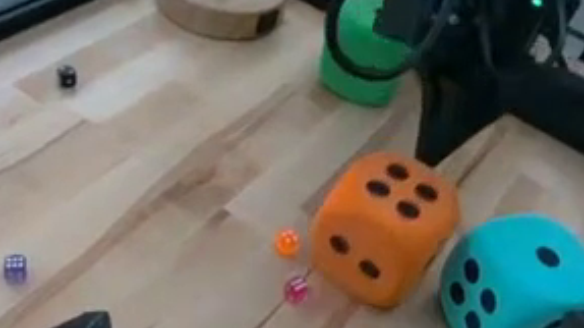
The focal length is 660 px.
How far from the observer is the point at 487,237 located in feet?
1.48

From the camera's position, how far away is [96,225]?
47.8 centimetres

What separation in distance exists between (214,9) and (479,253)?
368 mm

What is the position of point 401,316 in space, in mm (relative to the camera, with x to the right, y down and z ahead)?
(81, 113, 479)

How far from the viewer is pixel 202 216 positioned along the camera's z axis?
0.51 metres

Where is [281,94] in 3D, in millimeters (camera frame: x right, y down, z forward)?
(-10, -65, 641)

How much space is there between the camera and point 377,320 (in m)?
0.47

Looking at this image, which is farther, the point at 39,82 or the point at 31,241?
the point at 39,82

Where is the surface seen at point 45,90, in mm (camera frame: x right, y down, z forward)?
(-213, -63, 572)

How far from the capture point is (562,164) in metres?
0.66

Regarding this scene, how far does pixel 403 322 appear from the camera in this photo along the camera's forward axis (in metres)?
0.47

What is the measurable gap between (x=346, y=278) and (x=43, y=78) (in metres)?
0.32

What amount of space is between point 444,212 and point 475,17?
0.423ft

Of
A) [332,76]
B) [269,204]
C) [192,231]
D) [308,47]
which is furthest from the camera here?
[308,47]

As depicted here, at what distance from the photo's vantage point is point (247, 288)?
0.47 metres

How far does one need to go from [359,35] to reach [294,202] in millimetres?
178

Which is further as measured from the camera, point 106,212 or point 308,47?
point 308,47

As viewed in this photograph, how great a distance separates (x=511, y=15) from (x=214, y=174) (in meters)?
0.26

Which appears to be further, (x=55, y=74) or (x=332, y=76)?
(x=332, y=76)

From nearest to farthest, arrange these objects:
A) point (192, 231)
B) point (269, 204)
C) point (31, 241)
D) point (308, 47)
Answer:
point (31, 241) → point (192, 231) → point (269, 204) → point (308, 47)

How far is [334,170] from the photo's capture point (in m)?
0.58

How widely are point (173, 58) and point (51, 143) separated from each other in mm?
166

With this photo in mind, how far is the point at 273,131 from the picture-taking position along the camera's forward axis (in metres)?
0.60
